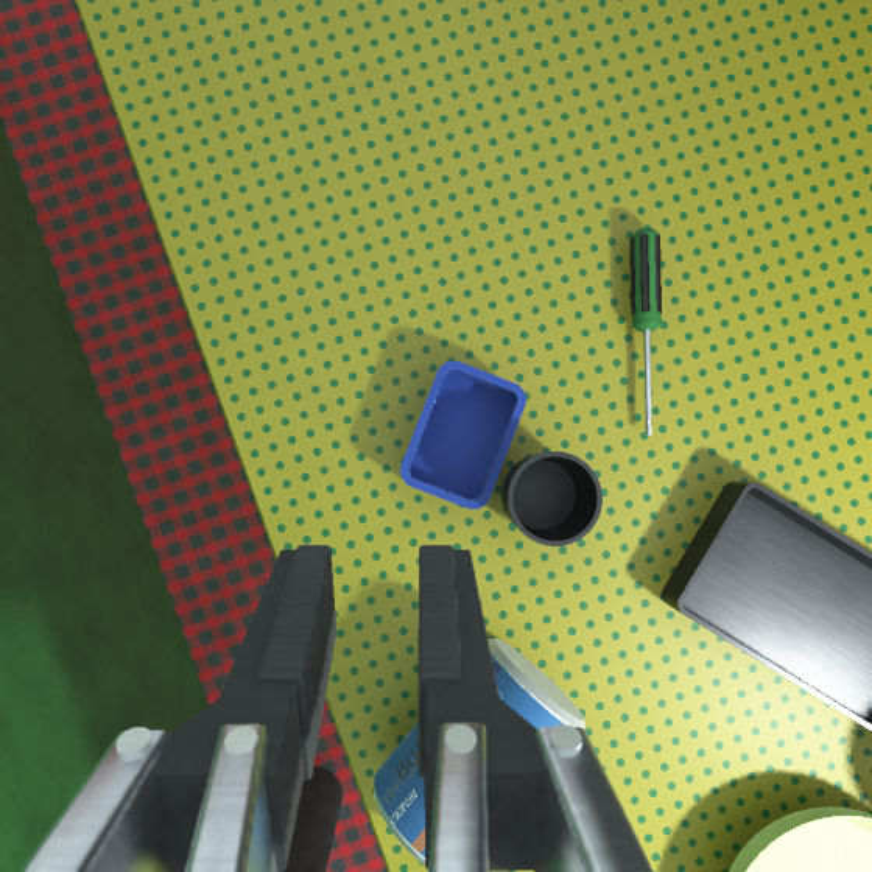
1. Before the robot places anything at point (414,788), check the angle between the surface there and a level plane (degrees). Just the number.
40
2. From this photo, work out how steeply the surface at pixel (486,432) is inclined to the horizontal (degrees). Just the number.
0
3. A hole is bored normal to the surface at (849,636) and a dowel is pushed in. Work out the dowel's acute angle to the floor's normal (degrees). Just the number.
0
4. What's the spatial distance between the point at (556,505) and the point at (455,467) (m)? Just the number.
0.070
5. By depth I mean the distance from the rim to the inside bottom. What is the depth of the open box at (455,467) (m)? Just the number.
0.021
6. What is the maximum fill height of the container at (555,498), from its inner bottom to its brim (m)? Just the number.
0.047
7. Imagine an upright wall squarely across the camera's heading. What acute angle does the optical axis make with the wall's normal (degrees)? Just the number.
88
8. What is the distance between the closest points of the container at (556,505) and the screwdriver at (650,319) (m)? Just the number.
0.051
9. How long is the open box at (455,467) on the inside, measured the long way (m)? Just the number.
0.071
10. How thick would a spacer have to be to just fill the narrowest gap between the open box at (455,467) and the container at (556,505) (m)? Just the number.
0.006
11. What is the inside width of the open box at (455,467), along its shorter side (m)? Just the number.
0.047
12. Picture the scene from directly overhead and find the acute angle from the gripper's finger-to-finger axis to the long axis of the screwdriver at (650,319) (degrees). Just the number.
89
